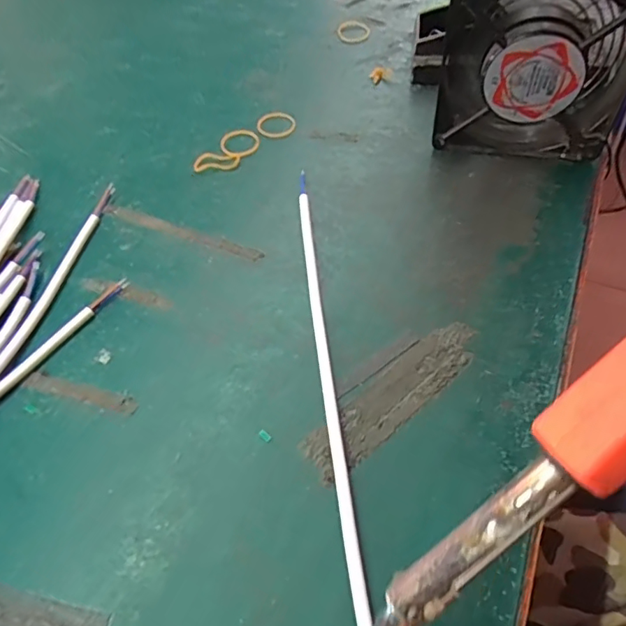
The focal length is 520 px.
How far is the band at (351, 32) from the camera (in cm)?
50.5
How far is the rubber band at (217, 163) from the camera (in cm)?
40.7
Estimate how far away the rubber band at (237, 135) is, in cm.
42.3
